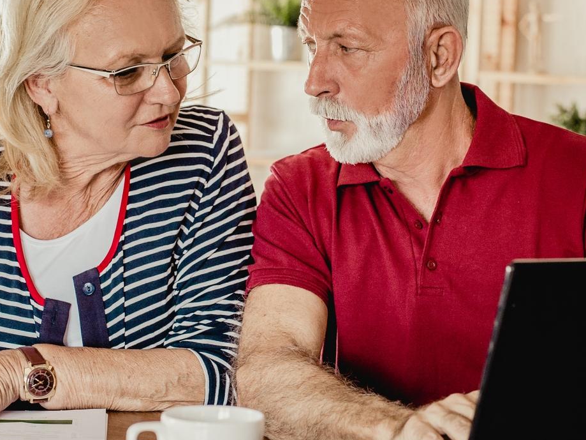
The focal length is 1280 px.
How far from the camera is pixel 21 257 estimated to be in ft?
6.46

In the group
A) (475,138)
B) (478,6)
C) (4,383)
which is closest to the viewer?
(4,383)

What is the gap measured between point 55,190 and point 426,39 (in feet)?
2.09

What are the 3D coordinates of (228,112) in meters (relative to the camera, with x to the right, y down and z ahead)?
(-0.25, -0.42, 4.98)

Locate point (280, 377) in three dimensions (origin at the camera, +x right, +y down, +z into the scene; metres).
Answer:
(-0.02, 0.21, 1.74)

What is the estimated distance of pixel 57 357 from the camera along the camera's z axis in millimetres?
1751

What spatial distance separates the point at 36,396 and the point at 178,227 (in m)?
0.41

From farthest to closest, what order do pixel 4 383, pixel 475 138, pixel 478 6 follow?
pixel 478 6 > pixel 475 138 > pixel 4 383

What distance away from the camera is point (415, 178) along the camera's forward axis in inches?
79.6

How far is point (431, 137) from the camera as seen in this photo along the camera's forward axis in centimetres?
203

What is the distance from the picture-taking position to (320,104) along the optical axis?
203 centimetres

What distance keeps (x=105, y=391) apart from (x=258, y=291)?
30 centimetres

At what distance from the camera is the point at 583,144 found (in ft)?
6.61

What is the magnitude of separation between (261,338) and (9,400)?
373 millimetres

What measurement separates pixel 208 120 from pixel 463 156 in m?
0.44

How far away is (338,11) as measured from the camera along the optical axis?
2000 millimetres

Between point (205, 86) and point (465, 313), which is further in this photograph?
point (205, 86)

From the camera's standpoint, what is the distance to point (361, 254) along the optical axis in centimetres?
196

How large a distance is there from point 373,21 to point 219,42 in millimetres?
2981

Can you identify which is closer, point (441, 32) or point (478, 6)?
point (441, 32)

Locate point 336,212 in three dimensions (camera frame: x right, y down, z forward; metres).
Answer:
(0.07, -0.01, 2.00)

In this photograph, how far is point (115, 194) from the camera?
203cm
